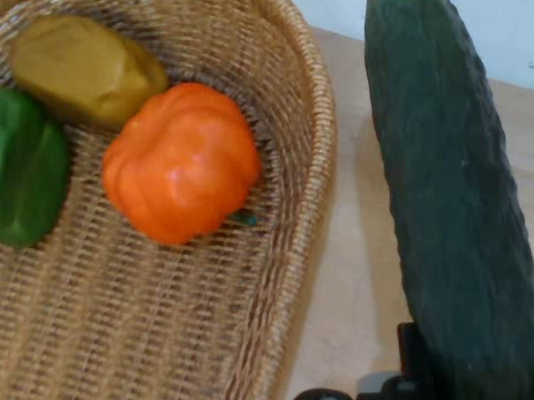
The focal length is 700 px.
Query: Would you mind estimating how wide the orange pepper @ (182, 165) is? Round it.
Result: roughly 8 centimetres
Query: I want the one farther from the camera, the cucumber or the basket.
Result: the basket
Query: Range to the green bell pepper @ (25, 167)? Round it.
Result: roughly 38 centimetres
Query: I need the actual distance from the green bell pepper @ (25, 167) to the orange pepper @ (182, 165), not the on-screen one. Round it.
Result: roughly 11 centimetres
